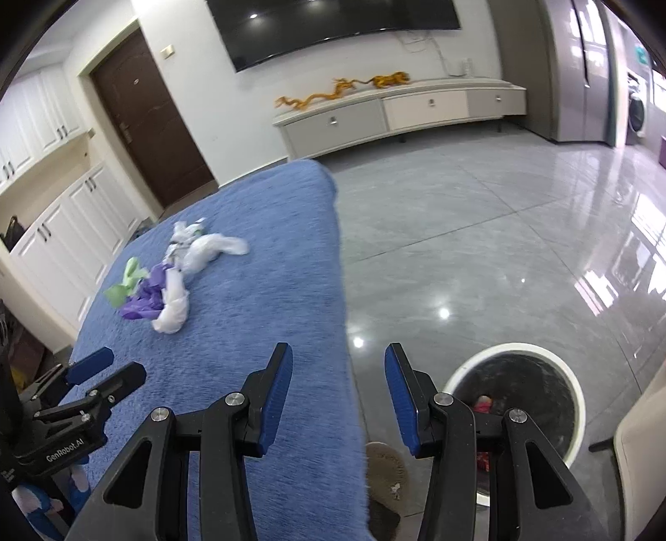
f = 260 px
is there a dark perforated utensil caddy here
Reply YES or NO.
NO.
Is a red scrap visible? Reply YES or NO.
YES.
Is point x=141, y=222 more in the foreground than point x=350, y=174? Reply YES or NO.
NO.
